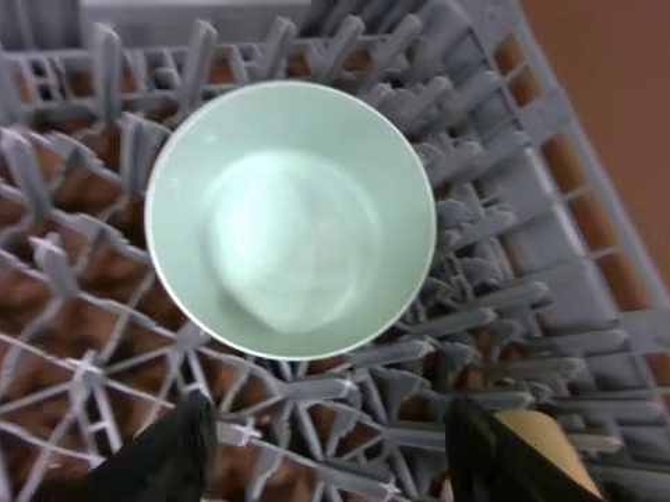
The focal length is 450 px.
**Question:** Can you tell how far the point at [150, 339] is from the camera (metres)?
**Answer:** 0.267

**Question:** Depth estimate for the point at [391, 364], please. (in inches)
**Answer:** 12.6

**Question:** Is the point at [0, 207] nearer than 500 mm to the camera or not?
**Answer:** Yes.

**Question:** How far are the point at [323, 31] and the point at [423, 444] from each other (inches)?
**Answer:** 12.8

